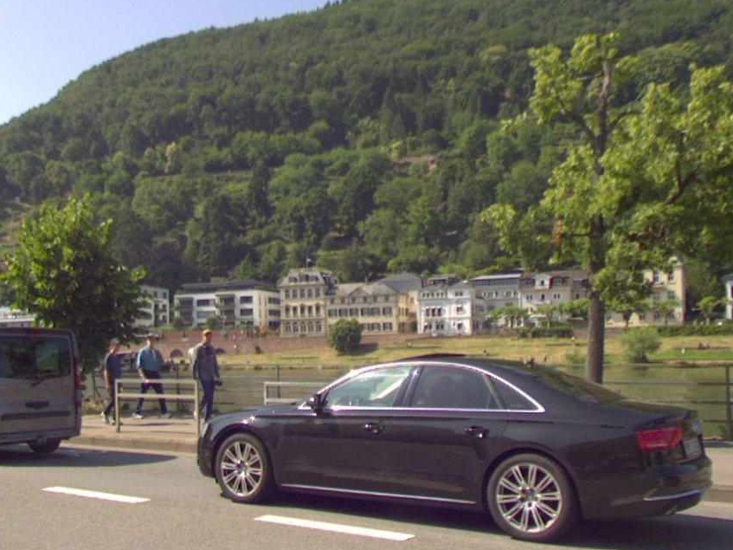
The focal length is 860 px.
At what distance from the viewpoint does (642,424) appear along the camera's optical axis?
6891 millimetres

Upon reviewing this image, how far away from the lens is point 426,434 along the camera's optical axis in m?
7.49

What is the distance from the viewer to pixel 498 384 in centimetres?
747

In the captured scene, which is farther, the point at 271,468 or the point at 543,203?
the point at 543,203

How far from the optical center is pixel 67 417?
12.0m

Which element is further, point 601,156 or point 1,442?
point 601,156

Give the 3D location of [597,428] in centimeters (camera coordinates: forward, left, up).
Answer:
(700, -179, -118)

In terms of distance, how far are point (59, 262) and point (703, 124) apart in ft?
43.8

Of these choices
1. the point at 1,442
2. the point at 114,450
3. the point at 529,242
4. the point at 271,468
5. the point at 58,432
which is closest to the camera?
the point at 271,468

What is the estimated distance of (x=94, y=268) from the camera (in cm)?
1870

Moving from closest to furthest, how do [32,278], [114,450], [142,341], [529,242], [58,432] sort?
[58,432] → [529,242] → [114,450] → [142,341] → [32,278]

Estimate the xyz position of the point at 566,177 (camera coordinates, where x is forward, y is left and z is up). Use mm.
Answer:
(13671, -2953, 1409)

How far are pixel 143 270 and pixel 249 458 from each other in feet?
38.4

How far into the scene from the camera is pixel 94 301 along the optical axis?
18.5 meters

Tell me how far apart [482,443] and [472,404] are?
4.38 ft

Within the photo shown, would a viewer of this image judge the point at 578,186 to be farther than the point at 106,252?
No

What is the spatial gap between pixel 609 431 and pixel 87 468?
7.28 metres

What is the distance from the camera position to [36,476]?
34.5ft

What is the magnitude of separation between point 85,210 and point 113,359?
167 inches

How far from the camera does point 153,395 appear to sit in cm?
1725

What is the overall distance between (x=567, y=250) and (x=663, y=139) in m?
2.30

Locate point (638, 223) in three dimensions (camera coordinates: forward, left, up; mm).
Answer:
(13711, -4017, 716)

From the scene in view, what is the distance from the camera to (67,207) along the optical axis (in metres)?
18.5
